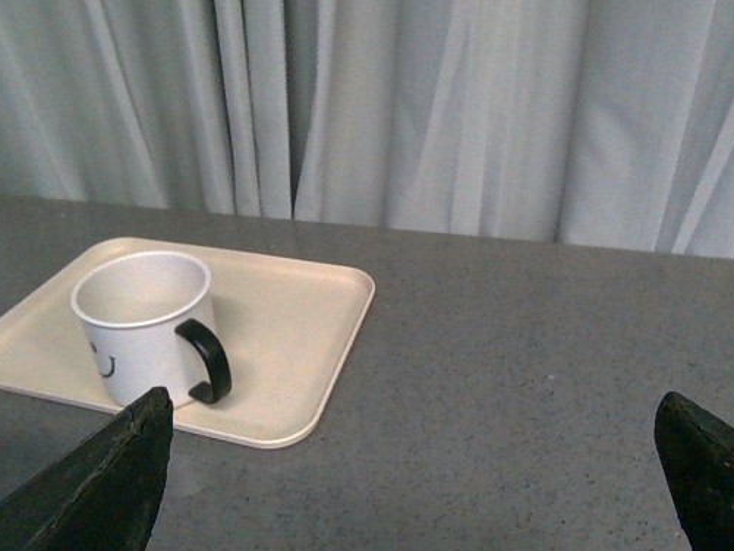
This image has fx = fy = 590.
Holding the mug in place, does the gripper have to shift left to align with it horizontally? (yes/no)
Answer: yes
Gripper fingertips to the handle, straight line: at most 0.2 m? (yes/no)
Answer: no
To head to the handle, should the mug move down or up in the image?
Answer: down
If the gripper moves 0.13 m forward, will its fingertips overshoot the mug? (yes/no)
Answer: no
